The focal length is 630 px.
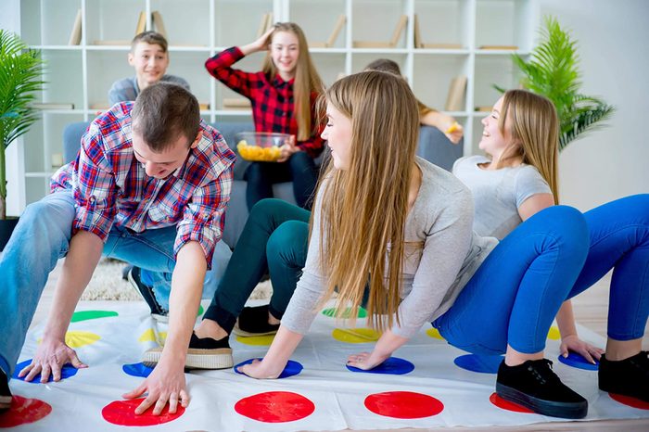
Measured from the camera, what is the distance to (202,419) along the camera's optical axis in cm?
113

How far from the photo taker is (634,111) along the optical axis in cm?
436

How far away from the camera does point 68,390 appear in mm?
1252

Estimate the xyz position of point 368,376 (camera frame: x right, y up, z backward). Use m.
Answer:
(0.10, -0.36, -1.39)

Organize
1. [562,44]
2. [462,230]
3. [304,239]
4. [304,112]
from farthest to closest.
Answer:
[562,44], [304,112], [304,239], [462,230]

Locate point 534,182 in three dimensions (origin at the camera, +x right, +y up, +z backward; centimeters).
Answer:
(50, 8, -148)

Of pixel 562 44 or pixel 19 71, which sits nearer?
pixel 19 71

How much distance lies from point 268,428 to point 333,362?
41 cm

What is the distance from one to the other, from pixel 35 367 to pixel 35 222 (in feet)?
1.03

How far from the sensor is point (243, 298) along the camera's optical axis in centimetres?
145

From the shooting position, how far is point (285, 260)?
143 centimetres

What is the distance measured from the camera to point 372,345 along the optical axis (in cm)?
166

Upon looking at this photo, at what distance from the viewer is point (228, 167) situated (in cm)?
145

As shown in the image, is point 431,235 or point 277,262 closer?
point 431,235

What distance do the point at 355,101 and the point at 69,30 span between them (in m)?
3.74

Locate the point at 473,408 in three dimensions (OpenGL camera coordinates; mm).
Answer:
(292, -377, -1227)

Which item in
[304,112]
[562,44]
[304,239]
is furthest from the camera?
[562,44]

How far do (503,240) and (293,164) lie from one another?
1587 millimetres

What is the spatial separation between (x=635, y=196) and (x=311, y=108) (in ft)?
5.94

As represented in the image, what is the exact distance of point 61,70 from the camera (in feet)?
14.0

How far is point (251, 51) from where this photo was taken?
3.03m

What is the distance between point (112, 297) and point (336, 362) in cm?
106

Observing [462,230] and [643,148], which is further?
[643,148]
